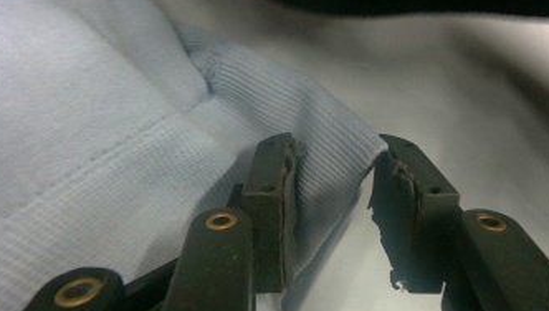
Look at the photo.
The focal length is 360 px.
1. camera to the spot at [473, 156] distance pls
14.2cm
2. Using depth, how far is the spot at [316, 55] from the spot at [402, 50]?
4.1cm
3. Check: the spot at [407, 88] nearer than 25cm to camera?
Yes
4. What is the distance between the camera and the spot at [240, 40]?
13.9cm
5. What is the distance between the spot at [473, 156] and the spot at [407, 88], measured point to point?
3.9cm
